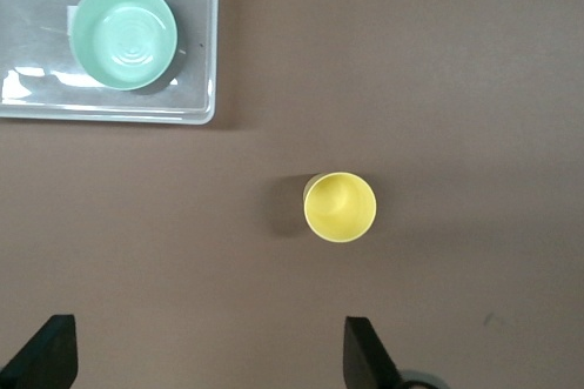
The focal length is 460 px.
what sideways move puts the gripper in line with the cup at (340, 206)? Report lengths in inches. Right: 5.2 inches.
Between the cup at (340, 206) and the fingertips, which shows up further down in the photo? The fingertips.
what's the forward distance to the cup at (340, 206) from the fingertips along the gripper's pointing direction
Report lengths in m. 0.383 metres.
